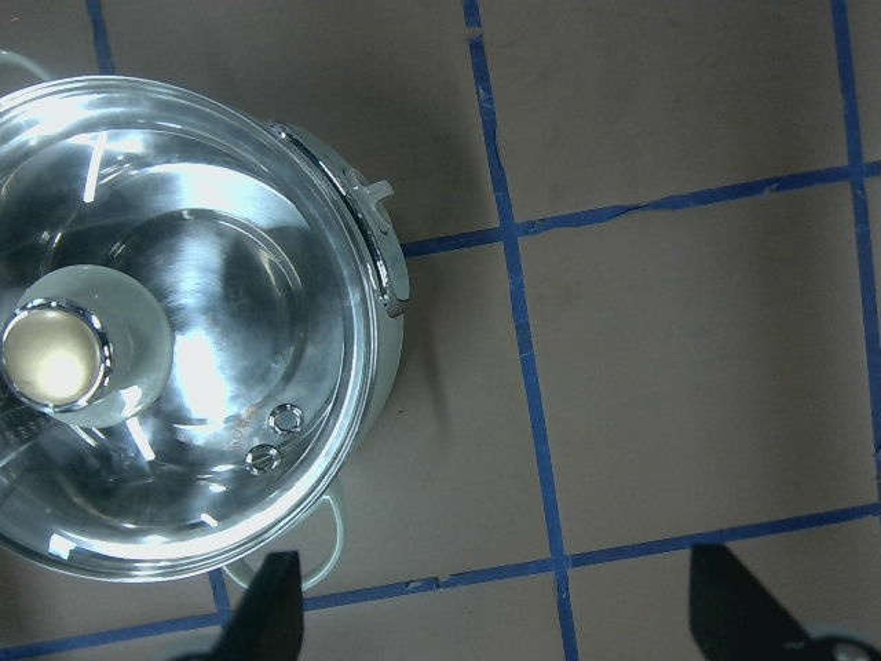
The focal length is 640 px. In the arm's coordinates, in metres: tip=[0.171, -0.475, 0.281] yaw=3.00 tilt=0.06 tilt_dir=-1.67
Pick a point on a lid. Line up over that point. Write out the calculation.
Lid: at (152, 467)
Where the gripper would land: (463, 392)
Error right in the image ≈ -0.183 m
Error up in the image ≈ -0.028 m
Image right, in the arm's axes = (cos(yaw), sin(yaw)) = (cos(3.00), sin(3.00)) = (-0.990, 0.141)
Image up, in the arm's axes = (-sin(yaw), cos(yaw)) = (-0.141, -0.990)
Move = error right × image right + error up × image up = -0.183 × (-0.990, 0.141) + (-0.028) × (-0.141, -0.990) = (0.185, 0.002) m
New position = tip + move = (0.171, -0.475) + (0.185, 0.002) = (0.356, -0.473) m
Distance to move = √(0.185² + 0.002²) = 0.185 m
Already lined up (within 0.02 m)? 0.185 ≥ 0.02, so no
